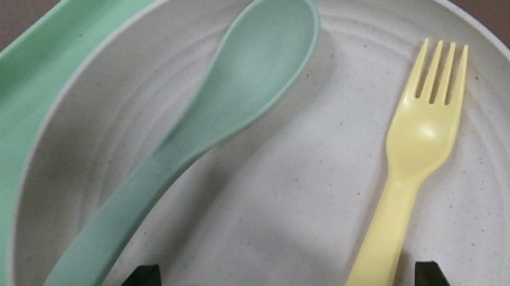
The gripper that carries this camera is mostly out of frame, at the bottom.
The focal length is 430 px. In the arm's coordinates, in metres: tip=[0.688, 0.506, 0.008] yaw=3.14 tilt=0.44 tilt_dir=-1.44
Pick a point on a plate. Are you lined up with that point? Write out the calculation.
Plate: at (253, 238)
Where the gripper would land: (290, 283)
Offset right in the picture ≈ -0.014 m
Offset up in the picture ≈ 0.017 m
Picture right, in the arm's axes = (cos(yaw), sin(yaw)) = (cos(3.14), sin(3.14)) = (-1.000, 0.002)
Picture up, in the arm's axes = (-sin(yaw), cos(yaw)) = (-0.002, -1.000)
Move = offset right · picture right + offset up · picture up = -0.014 · (-1.000, 0.002) + 0.017 · (-0.002, -1.000) = (0.014, -0.017) m
Target = tip + move = (0.688, 0.506) + (0.014, -0.017) = (0.702, 0.489) m
Distance to move = √(0.014² + (-0.017)²) = 0.022 m
Lined up (within 0.02 m)? 0.022 ≥ 0.02, so no
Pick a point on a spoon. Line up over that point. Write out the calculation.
Spoon: at (267, 45)
Where the gripper would land: (290, 283)
Offset right in the picture ≈ -0.007 m
Offset up in the picture ≈ 0.093 m
Picture right, in the arm's axes = (cos(yaw), sin(yaw)) = (cos(3.14), sin(3.14)) = (-1.000, 0.002)
Picture up, in the arm's axes = (-sin(yaw), cos(yaw)) = (-0.002, -1.000)
Move = offset right · picture right + offset up · picture up = -0.007 · (-1.000, 0.002) + 0.093 · (-0.002, -1.000) = (0.007, -0.093) m
Target = tip + move = (0.688, 0.506) + (0.007, -0.093) = (0.695, 0.413) m
Distance to move = √(0.007² + (-0.093)²) = 0.093 m
Lined up already (within 0.02 m)? 0.093 ≥ 0.02, so no
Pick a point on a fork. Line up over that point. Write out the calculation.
Fork: at (426, 117)
Where the gripper would land: (290, 283)
Offset right in the picture ≈ 0.055 m
Offset up in the picture ≈ 0.061 m
Picture right, in the arm's axes = (cos(yaw), sin(yaw)) = (cos(3.14), sin(3.14)) = (-1.000, 0.002)
Picture up, in the arm's axes = (-sin(yaw), cos(yaw)) = (-0.002, -1.000)
Move = offset right · picture right + offset up · picture up = 0.055 · (-1.000, 0.002) + 0.061 · (-0.002, -1.000) = (-0.055, -0.061) m
Target = tip + move = (0.688, 0.506) + (-0.055, -0.061) = (0.633, 0.445) m
Distance to move = √((-0.055)² + (-0.061)²) = 0.082 m
Lined up already (within 0.02 m)? 0.082 ≥ 0.02, so no
